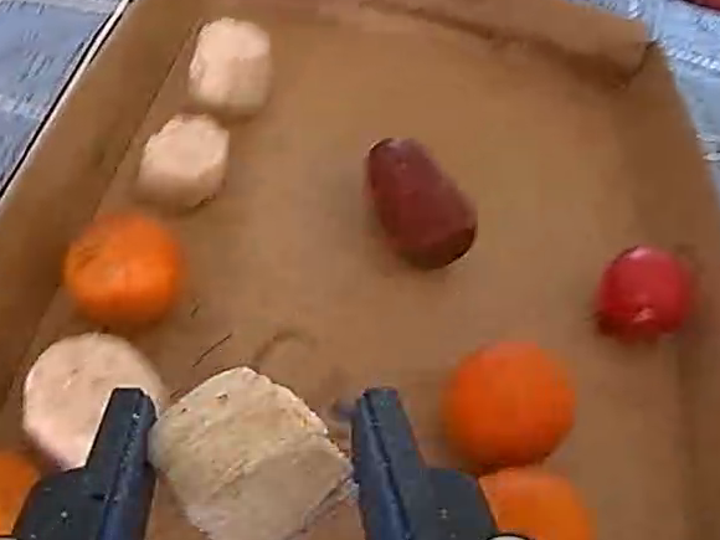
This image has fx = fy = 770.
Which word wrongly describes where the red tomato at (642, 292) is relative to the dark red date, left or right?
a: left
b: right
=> a
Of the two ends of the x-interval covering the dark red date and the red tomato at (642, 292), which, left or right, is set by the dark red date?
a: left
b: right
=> a
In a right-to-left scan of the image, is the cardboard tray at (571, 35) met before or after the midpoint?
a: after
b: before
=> b
